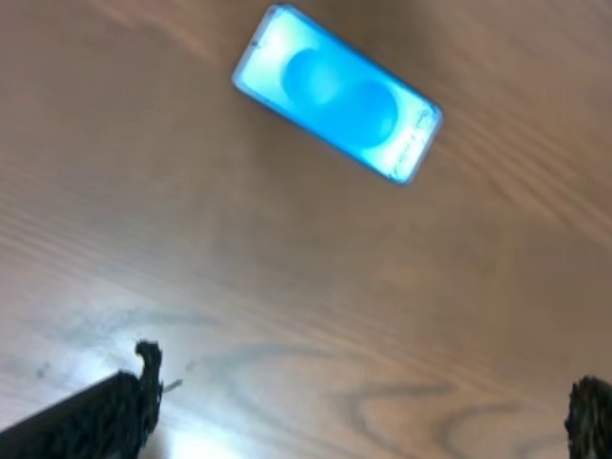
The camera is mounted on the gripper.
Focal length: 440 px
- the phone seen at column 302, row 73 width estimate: 7.6 cm
